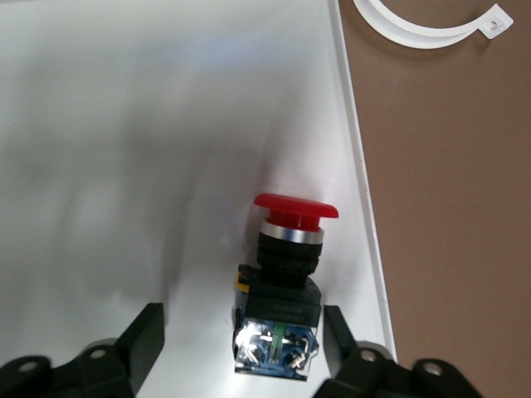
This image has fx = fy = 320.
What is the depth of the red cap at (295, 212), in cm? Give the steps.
Actual span ~ 1.3 cm
Edge pixels: (292, 228), (298, 198)
Apparent span = sqrt((298 - 292)**2 + (228 - 198)**2) = 31 px
Distance = focal length * actual span / apparent span = 320 * 1.3 / 31 = 13.4 cm
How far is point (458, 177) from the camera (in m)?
0.32
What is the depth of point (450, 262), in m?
0.32
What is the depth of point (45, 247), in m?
0.15
